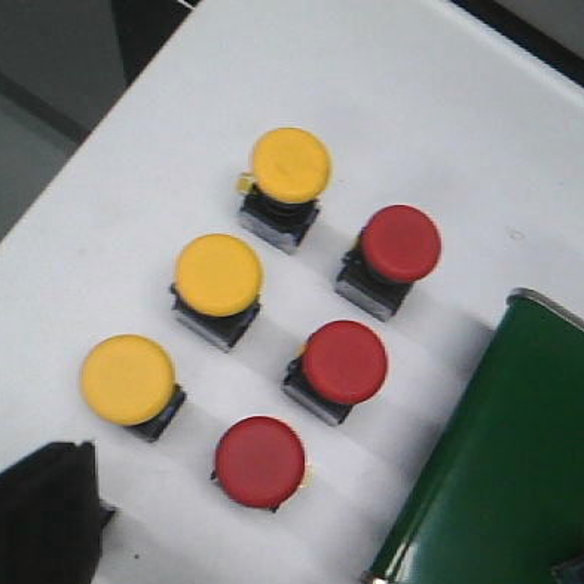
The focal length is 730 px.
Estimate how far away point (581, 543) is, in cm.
32.4
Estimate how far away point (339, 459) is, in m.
0.38
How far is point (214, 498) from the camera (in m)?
0.37
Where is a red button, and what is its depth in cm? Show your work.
Pixel: (262, 456)
Opposite edges: (260, 416), (260, 507)
Size in the image = 507 − 416 = 91 px
True size ≈ 3.7 cm
Distance = focal length × true size / size in the image = 730 × 3.7 / 91 = 29.7 cm
